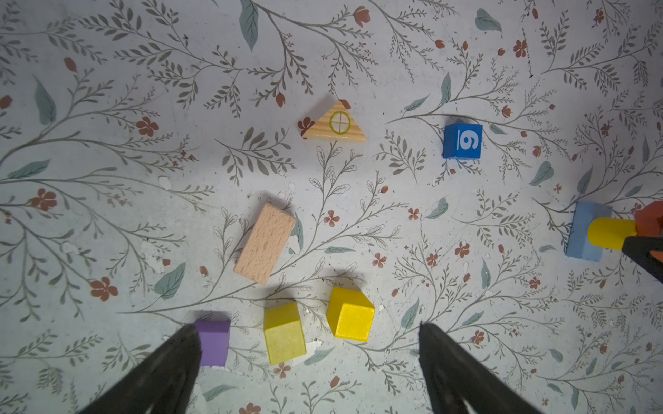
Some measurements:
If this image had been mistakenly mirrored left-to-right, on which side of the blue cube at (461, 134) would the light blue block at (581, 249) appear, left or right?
left

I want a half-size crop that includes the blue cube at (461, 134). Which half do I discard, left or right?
left

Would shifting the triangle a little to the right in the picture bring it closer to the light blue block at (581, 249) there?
yes

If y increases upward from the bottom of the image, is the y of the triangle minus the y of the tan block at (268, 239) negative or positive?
positive

